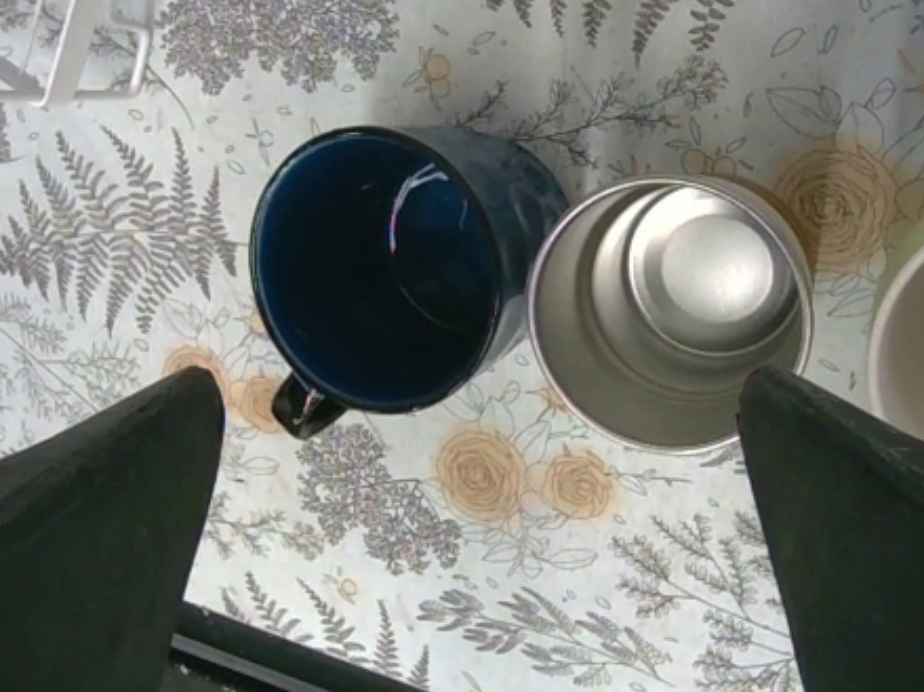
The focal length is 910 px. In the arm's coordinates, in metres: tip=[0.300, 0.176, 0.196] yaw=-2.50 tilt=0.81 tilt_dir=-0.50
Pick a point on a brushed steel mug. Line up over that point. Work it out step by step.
Brushed steel mug: pixel (670, 272)
Spot straight below the gripper: (706, 245)
Error right in the picture ~ -0.013 m
Error up in the picture ~ -0.010 m
Picture right, in the arm's axes = (cos(yaw), sin(yaw)) = (cos(-2.50), sin(-2.50)) = (-0.801, -0.598)
Picture up, in the arm's axes = (-sin(yaw), cos(yaw)) = (0.598, -0.801)
Move = error right * picture right + error up * picture up = -0.013 * (-0.801, -0.598) + (-0.010) * (0.598, -0.801) = (0.004, 0.016) m
Goal = tip + move = (0.300, 0.176) + (0.004, 0.016) = (0.304, 0.192) m
Distance to move = sqrt(0.004**2 + 0.016**2) = 0.016 m
Lined up already (within 0.02 m)? 0.016 < 0.02, so yes
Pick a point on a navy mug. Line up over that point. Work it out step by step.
Navy mug: pixel (405, 217)
Spot straight below the gripper: (706, 245)
Error right in the picture ~ -0.115 m
Error up in the picture ~ 0.008 m
Picture right, in the arm's axes = (cos(yaw), sin(yaw)) = (cos(-2.50), sin(-2.50)) = (-0.801, -0.598)
Picture up, in the arm's axes = (-sin(yaw), cos(yaw)) = (0.598, -0.801)
Move = error right * picture right + error up * picture up = -0.115 * (-0.801, -0.598) + 0.008 * (0.598, -0.801) = (0.097, 0.062) m
Goal = tip + move = (0.300, 0.176) + (0.097, 0.062) = (0.397, 0.238) m
Distance to move = sqrt(0.097**2 + 0.062**2) = 0.115 m
Lined up already (within 0.02 m)? 0.115 >= 0.02, so no
